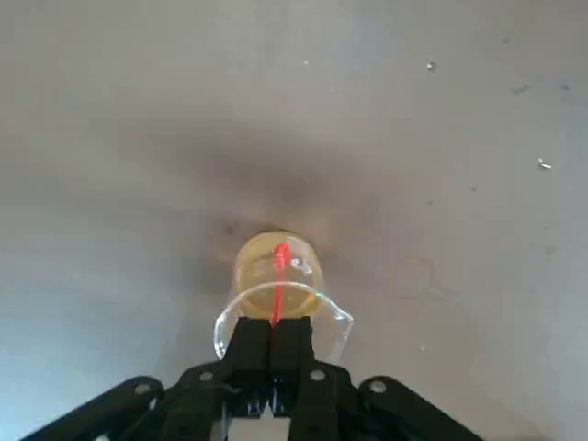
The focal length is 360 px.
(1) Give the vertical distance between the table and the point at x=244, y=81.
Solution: 0.0 cm
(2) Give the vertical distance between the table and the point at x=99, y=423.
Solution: 20.7 cm
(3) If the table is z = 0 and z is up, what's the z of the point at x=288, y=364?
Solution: 18.4 cm
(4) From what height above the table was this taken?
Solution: 26.8 cm
